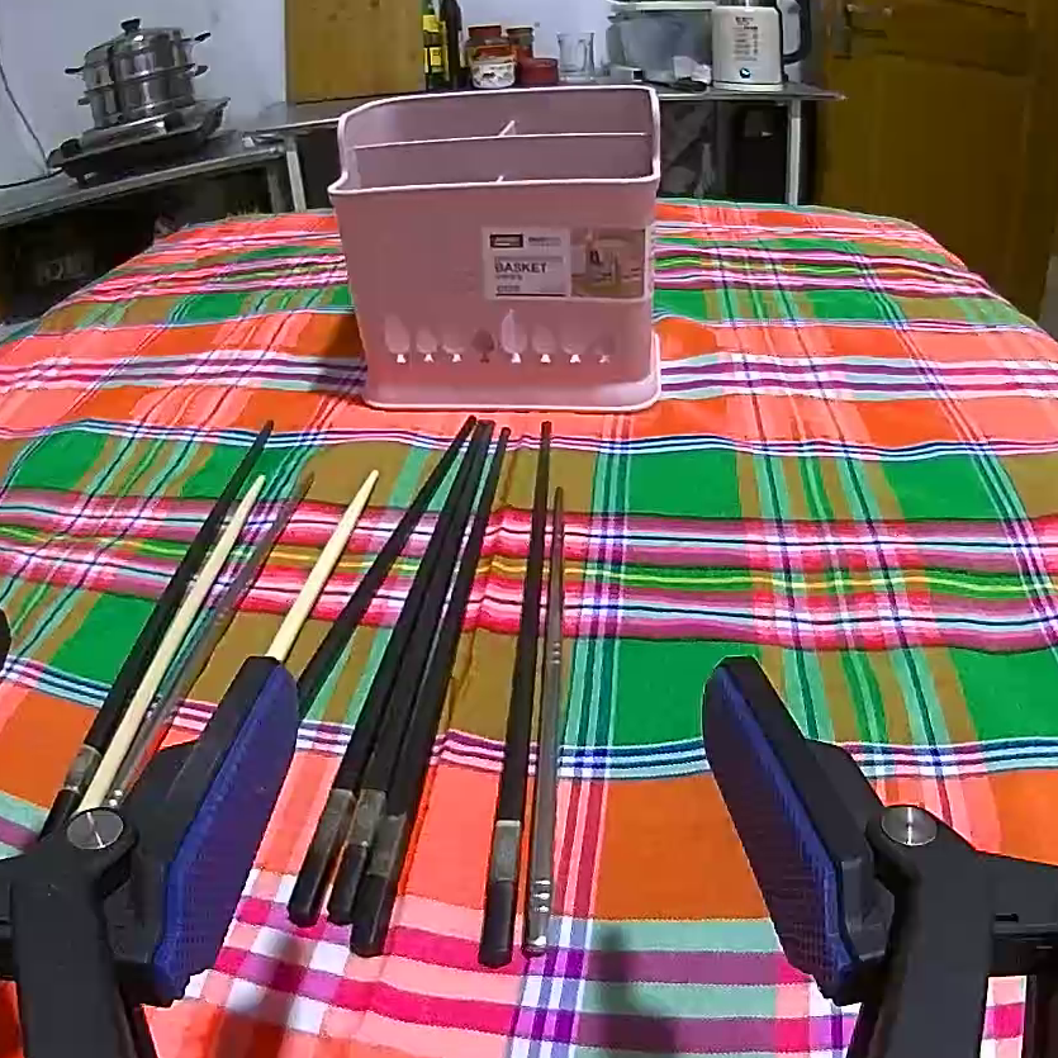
Q: If a caption for this image read 'the wooden chopstick at (389,852) is on the left, the kettle is on the right', would the caption contain an error?
A: no
Q: If the robot pushed the kettle sideways toward the black chopstick at (509,806), would it push to the left or right, as seen by the camera?
A: left
Q: Advising a photographer using on-camera flash on two matching objects: which risks being overexposed, the kettle or the black chopstick at (509,806)?
A: the black chopstick
Q: If a radar at the camera scanned the scene, which of the kettle or the black chopstick at (509,806) would give the shorter echo delay?
A: the black chopstick
